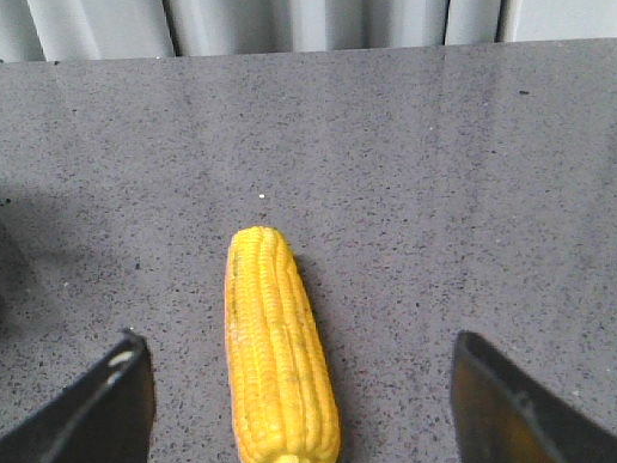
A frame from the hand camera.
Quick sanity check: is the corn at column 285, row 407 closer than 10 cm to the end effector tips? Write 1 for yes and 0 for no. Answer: 0
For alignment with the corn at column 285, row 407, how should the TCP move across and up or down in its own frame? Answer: left 0.6 cm, down 10.3 cm
